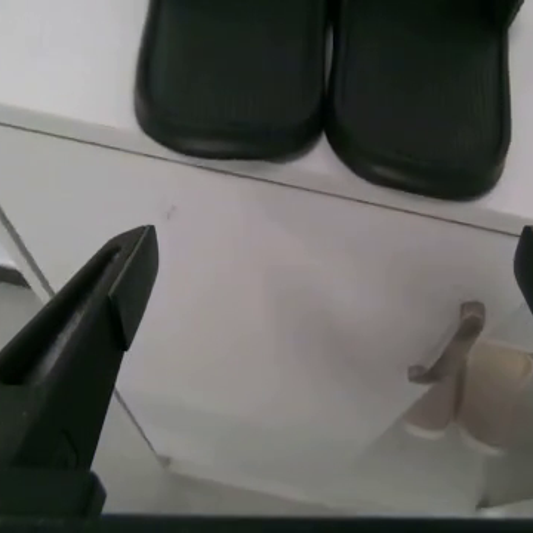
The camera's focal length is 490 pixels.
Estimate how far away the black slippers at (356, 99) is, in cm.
19.0
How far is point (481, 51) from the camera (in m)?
0.20
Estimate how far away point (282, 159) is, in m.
0.18
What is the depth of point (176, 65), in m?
0.18
